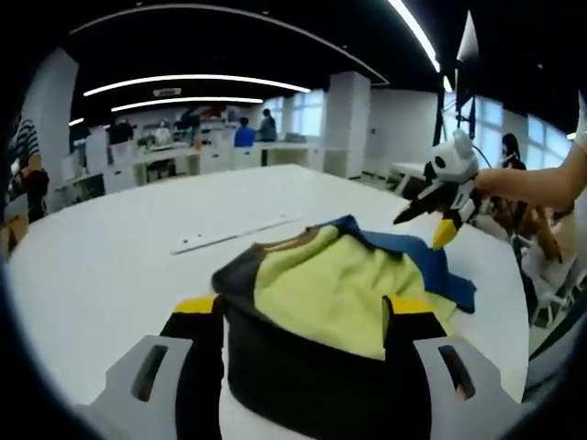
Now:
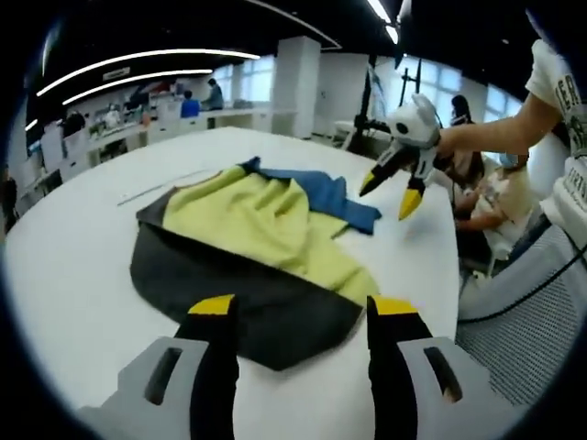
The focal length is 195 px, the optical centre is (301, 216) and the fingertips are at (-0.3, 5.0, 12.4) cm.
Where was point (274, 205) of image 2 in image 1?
[388, 285]
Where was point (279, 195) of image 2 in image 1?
[388, 271]
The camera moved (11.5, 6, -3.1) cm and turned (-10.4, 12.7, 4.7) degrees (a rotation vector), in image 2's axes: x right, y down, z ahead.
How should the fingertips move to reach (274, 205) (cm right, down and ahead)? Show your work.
Same point in image 1: (388, 285)
Lens distortion: too large to triangulate
Depth by eye ≈ 31.2 cm
Right of the camera = (x - centre x) * depth / focal length = (274 - 301) * 31.2 / 195 = -4.3 cm
Down from the camera = (y - centre y) * depth / focal length = (205 - 216) * 31.2 / 195 = -1.8 cm
Offset = (right, down, depth) - fingertips = (-4.3, -1.8, 31.2) - (-0.3, 5.0, 12.4) = (-4.0, -6.8, 18.8) cm
Between the fingers? no
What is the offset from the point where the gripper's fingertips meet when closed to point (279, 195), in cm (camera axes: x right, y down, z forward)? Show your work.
Same point in image 1: (388, 271)
Lens distortion: too large to triangulate
Depth by eye ≈ 33.6 cm
Right of the camera = (x - centre x) * depth / focal length = (279 - 301) * 33.6 / 195 = -3.8 cm
Down from the camera = (y - centre y) * depth / focal length = (195 - 216) * 33.6 / 195 = -3.6 cm
Offset = (right, down, depth) - fingertips = (-3.8, -3.6, 33.6) - (-0.3, 5.0, 12.4) = (-3.5, -8.6, 21.2) cm
Between the fingers? no
